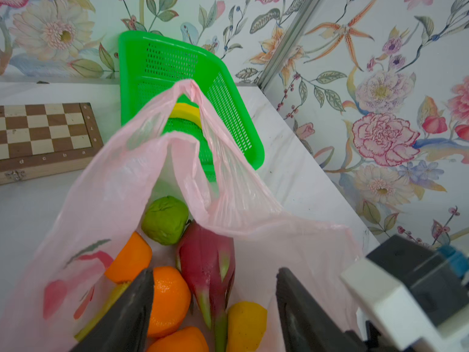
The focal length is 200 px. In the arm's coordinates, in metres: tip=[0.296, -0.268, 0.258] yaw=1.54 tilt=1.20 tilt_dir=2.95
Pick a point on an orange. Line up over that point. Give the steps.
Orange: pixel (171, 304)
Going straight down, the gripper lands at: (149, 323)
Error right in the image ~ 0.022 m
Error up in the image ~ 0.018 m
Image right, in the arm's axes = (cos(yaw), sin(yaw)) = (cos(1.54), sin(1.54)) = (0.031, 1.000)
Image up, in the arm's axes = (-sin(yaw), cos(yaw)) = (-1.000, 0.031)
Move = error right * image right + error up * image up = 0.022 * (0.031, 1.000) + 0.018 * (-1.000, 0.031) = (-0.017, 0.023) m
Goal = tip + move = (0.296, -0.268) + (-0.017, 0.023) = (0.279, -0.245) m
Length of the move = sqrt((-0.017)**2 + 0.023**2) = 0.029 m
Lined up already (within 0.02 m)? 0.029 >= 0.02, so no
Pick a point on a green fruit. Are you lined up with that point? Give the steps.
Green fruit: pixel (167, 213)
Going straight down, the gripper lands at: (149, 323)
Error right in the image ~ 0.000 m
Error up in the image ~ 0.124 m
Image right, in the arm's axes = (cos(yaw), sin(yaw)) = (cos(1.54), sin(1.54)) = (0.031, 1.000)
Image up, in the arm's axes = (-sin(yaw), cos(yaw)) = (-1.000, 0.031)
Move = error right * image right + error up * image up = 0.000 * (0.031, 1.000) + 0.124 * (-1.000, 0.031) = (-0.124, 0.004) m
Goal = tip + move = (0.296, -0.268) + (-0.124, 0.004) = (0.172, -0.264) m
Length of the move = sqrt((-0.124)**2 + 0.004**2) = 0.124 m
Lined up (within 0.02 m)? 0.124 >= 0.02, so no
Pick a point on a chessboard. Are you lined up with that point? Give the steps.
Chessboard: pixel (5, 143)
Going straight down, the gripper lands at: (149, 323)
Error right in the image ~ -0.241 m
Error up in the image ~ 0.194 m
Image right, in the arm's axes = (cos(yaw), sin(yaw)) = (cos(1.54), sin(1.54)) = (0.031, 1.000)
Image up, in the arm's axes = (-sin(yaw), cos(yaw)) = (-1.000, 0.031)
Move = error right * image right + error up * image up = -0.241 * (0.031, 1.000) + 0.194 * (-1.000, 0.031) = (-0.201, -0.235) m
Goal = tip + move = (0.296, -0.268) + (-0.201, -0.235) = (0.095, -0.503) m
Length of the move = sqrt((-0.201)**2 + (-0.235)**2) = 0.309 m
Lined up (within 0.02 m)? 0.309 >= 0.02, so no
